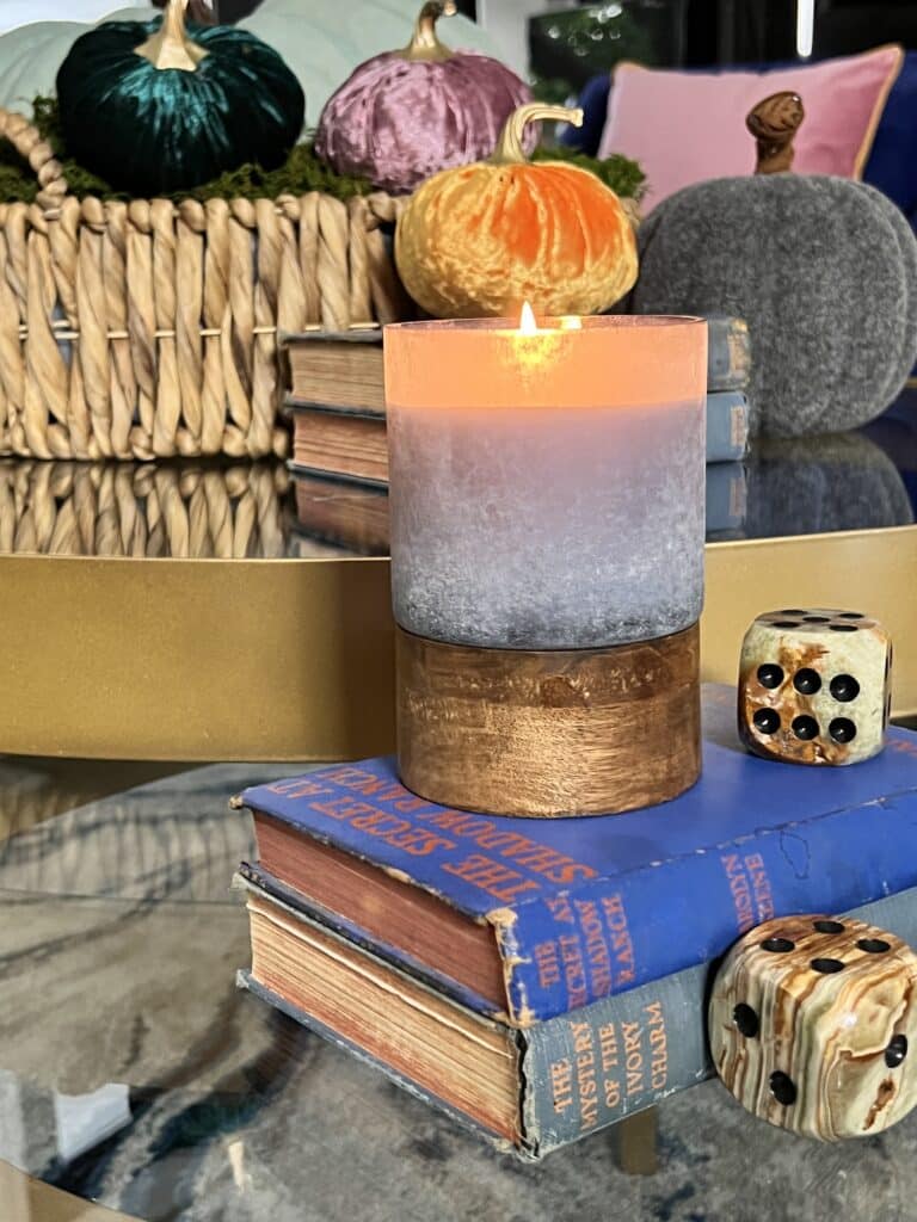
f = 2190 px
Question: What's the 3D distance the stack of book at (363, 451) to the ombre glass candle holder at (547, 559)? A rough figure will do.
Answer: 347 mm

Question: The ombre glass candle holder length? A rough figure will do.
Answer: 171 mm

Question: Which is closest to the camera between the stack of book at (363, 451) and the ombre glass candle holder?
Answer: the ombre glass candle holder

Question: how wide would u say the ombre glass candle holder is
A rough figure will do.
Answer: 107 mm

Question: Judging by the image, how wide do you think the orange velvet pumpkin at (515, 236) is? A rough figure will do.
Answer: 117 mm

